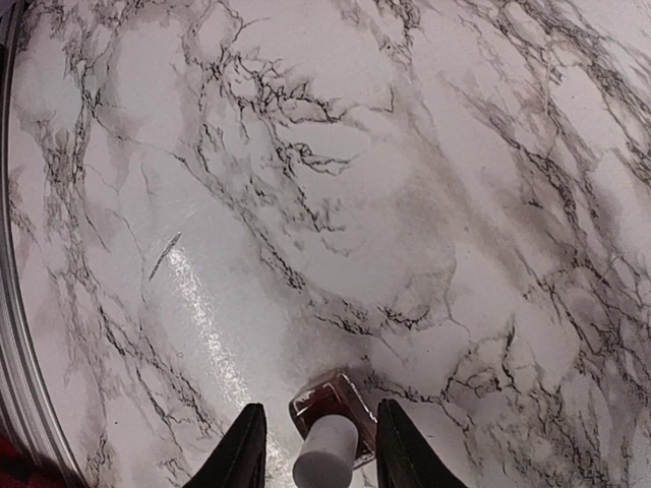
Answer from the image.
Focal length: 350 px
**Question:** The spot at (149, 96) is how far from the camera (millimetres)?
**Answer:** 187 mm

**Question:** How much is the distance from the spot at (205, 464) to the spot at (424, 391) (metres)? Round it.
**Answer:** 0.10 m

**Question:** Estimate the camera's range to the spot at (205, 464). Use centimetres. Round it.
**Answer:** 6 cm

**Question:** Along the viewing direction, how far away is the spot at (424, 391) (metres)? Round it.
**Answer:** 0.14 m

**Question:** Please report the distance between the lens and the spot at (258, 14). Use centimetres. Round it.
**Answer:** 19 cm

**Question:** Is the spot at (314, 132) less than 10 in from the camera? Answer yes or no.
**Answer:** yes

